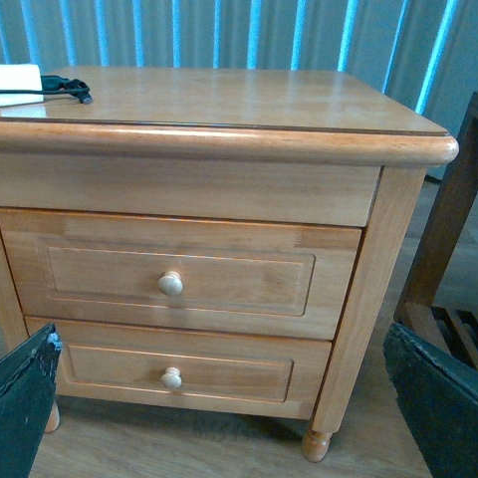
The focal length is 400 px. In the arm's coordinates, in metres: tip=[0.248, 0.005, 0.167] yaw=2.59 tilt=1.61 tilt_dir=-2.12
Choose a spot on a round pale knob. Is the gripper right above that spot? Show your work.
Round pale knob: pixel (169, 284)
Spot straight below the gripper: below the picture
Error right in the picture ≈ -0.024 m
Error up in the picture ≈ 0.265 m
Picture right, in the arm's axes = (cos(yaw), sin(yaw)) = (cos(2.59), sin(2.59)) = (-0.852, 0.524)
Picture up, in the arm's axes = (-sin(yaw), cos(yaw)) = (-0.524, -0.852)
Move = error right × picture right + error up × picture up = -0.024 × (-0.852, 0.524) + 0.265 × (-0.524, -0.852) = (-0.118, -0.238) m
Goal = tip + move = (0.248, 0.005) + (-0.118, -0.238) = (0.130, -0.233) m
Length of the move = √((-0.118)² + (-0.238)²) = 0.266 m
Lined up (within 0.02 m)? 0.266 ≥ 0.02, so no
